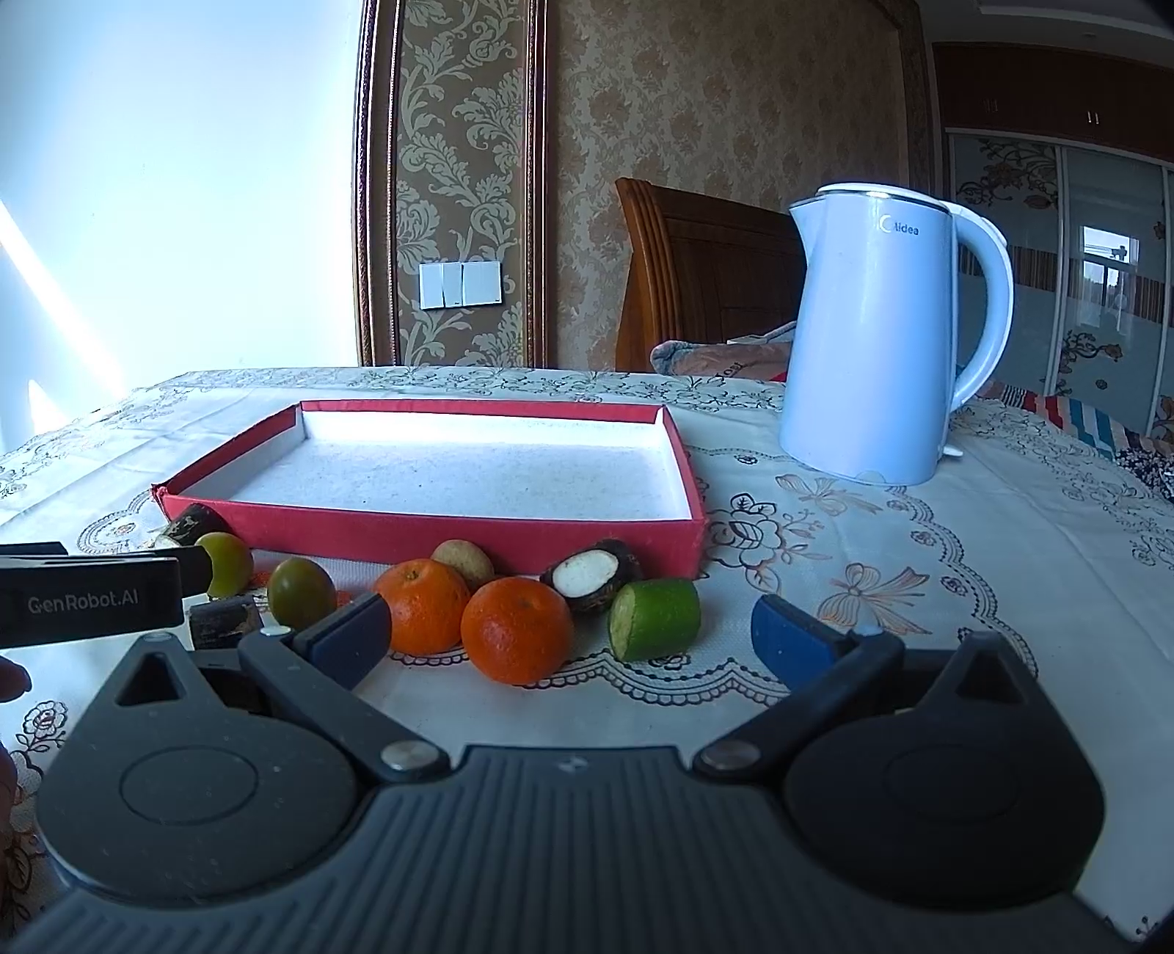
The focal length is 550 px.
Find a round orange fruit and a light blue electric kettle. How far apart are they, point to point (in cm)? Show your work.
Round orange fruit: pixel (515, 624), depth ≈ 19.0 cm
Light blue electric kettle: pixel (874, 382), depth ≈ 36.1 cm
Gap across the image ≈ 27.3 cm
Depth gap = 36.1 − 19.0 = 17.1 cm
Straight-line distance = √(gap across the image² + depth gap²) = √(27.3² + 17.1²) = 32.2 cm
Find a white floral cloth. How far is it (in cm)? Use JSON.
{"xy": [1033, 541], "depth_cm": 27.3}
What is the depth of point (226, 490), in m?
0.33
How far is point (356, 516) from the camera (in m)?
0.25
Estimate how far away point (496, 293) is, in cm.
106.5
